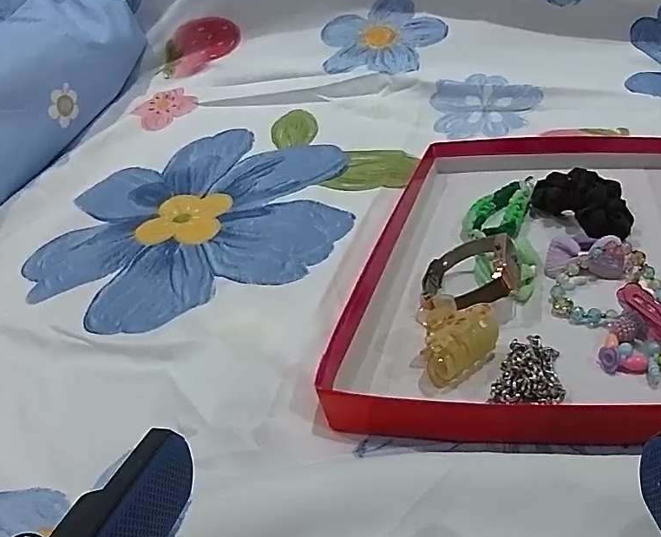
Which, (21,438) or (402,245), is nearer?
(21,438)

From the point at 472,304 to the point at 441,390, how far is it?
5.1cm

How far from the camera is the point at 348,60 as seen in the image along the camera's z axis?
0.576 metres

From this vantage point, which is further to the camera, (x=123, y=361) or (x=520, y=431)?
(x=123, y=361)

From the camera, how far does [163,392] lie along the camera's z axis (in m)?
0.269

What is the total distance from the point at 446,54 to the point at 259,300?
0.379 meters

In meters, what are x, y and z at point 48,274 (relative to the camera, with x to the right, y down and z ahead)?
(-0.232, 0.004, 0.394)

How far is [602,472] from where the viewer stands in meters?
0.154

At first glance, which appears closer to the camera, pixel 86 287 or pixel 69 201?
pixel 86 287

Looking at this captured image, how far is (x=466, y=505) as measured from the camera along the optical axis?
15.5 centimetres

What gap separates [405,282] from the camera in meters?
0.326

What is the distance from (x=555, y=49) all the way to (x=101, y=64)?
1.812 ft

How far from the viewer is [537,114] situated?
18.84 inches

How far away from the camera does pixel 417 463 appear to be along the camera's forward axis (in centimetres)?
17.0

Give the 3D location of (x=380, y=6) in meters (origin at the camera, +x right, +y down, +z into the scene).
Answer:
(0.051, -0.316, 0.589)

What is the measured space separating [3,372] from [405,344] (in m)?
0.262

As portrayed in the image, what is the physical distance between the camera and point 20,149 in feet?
1.685

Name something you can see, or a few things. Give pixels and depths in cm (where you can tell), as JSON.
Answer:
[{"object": "silver chain", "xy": [528, 379]}, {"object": "pink clip", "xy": [659, 313], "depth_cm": 22.5}, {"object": "black scrunchie", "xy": [582, 200], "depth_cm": 33.3}, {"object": "watch", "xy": [472, 271]}]
